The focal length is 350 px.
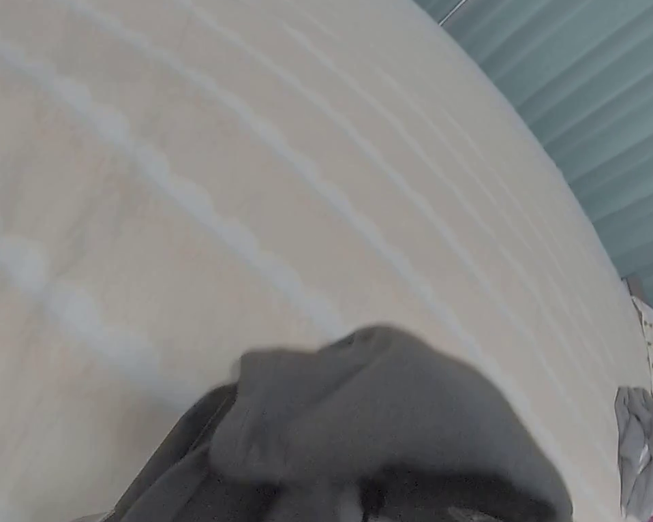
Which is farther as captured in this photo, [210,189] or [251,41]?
[251,41]

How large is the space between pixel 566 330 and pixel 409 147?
0.305 m

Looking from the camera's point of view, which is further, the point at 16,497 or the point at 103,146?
the point at 103,146

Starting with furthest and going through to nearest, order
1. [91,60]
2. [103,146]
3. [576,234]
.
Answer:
[576,234] > [91,60] > [103,146]

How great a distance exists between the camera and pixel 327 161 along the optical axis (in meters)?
0.238

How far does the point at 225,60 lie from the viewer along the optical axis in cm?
23.3

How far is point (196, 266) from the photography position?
14.5cm

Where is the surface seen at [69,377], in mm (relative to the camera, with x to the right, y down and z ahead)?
(-86, 35, 95)

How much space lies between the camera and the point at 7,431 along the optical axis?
0.244 ft

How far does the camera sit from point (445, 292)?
25.2cm

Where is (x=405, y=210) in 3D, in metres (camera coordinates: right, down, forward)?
(0.059, -0.039, 0.269)

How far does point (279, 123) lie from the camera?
22.9 cm

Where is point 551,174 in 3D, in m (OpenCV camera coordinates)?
(0.584, -0.246, 0.868)

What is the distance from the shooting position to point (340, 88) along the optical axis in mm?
309

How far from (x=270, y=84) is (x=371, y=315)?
6.99 inches

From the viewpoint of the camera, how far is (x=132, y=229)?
0.443ft

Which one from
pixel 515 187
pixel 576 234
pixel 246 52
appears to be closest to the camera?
pixel 246 52

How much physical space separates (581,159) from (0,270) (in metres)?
1.671

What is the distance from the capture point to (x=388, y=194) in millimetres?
265

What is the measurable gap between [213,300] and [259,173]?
3.30 inches

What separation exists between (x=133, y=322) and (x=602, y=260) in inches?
46.05

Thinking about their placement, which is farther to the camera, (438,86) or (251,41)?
(438,86)

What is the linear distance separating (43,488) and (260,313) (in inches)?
4.29
